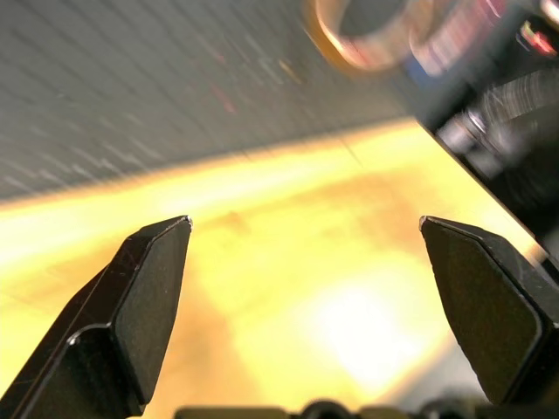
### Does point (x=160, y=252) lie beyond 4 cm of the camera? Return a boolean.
true

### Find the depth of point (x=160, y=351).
From the viewpoint of this photo, point (x=160, y=351) is 8.1 cm away.

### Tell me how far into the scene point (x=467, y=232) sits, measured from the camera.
The distance between the lens and point (x=467, y=232) is 8.6 cm.

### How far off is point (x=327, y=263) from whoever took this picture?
Point (x=327, y=263) lies at roughly 35.6 cm from the camera.

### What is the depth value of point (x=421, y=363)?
The z-distance from the camera to point (x=421, y=363) is 32.0 cm.

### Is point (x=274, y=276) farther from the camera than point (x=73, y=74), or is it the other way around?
Measured from the camera, the farther of point (x=274, y=276) and point (x=73, y=74) is point (x=274, y=276).

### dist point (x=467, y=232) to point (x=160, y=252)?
Going straight from point (x=467, y=232) to point (x=160, y=252) covers 7.6 cm.

